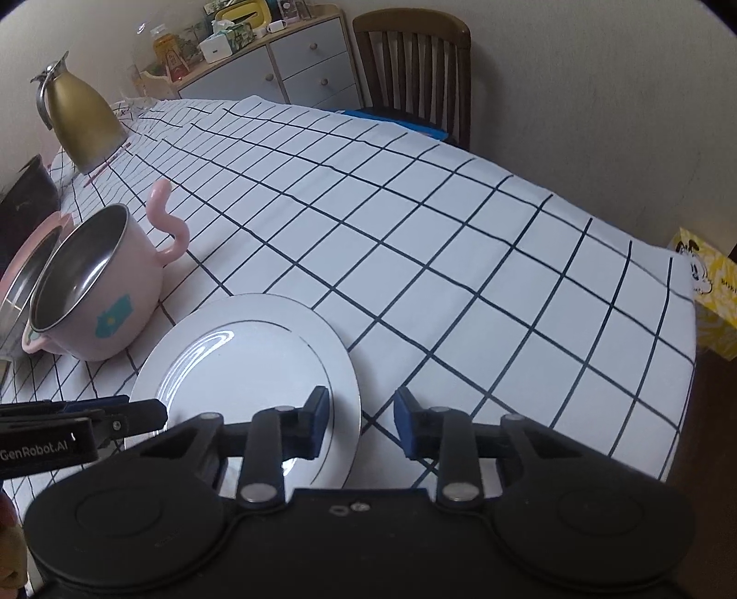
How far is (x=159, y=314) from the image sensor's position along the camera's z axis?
0.776ft

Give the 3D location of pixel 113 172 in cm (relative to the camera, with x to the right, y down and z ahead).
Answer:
(-44.4, -25.0, 45.1)

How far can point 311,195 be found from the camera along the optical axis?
27.0cm

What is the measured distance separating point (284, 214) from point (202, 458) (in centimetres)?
22.9

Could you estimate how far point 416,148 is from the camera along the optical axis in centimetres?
28.1

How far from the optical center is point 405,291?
203 mm

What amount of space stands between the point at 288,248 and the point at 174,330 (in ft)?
0.334

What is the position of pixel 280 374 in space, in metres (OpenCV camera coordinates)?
(-0.046, 0.034, 0.187)

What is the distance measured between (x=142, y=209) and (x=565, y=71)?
2.866 feet

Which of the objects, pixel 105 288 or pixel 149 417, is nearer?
pixel 149 417

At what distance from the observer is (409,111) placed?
3.058 ft

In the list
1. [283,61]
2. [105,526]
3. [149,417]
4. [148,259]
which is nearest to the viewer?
[105,526]

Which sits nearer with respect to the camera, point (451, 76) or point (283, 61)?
point (451, 76)

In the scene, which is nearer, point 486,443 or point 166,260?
point 486,443

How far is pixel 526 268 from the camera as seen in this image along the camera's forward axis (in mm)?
195

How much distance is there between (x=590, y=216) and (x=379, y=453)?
223 mm

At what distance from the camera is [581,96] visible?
0.558 metres

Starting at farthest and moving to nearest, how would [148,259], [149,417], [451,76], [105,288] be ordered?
[451,76] > [148,259] > [105,288] > [149,417]

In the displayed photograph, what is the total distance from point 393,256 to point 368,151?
0.133m

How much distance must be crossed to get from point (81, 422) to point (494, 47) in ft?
3.203

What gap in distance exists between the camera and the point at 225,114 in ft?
1.397

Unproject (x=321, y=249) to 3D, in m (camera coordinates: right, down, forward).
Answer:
(-0.029, -0.044, 0.234)

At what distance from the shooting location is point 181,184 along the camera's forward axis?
341 millimetres
